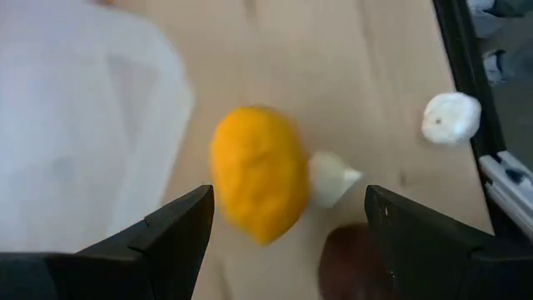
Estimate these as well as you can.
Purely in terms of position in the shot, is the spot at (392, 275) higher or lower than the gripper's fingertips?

Lower

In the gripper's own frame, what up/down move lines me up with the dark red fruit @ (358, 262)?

2.0 in down

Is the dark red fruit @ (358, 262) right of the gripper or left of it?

Right

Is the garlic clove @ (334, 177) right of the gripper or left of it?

Right

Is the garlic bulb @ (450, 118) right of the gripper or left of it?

Right

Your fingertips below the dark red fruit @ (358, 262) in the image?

No

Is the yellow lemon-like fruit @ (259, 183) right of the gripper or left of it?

Left

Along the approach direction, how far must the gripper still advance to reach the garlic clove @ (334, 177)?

Approx. 2.8 in

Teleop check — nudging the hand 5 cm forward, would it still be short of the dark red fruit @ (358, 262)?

No

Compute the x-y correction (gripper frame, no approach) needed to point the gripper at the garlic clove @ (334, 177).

1.4 in right; 0.9 in down

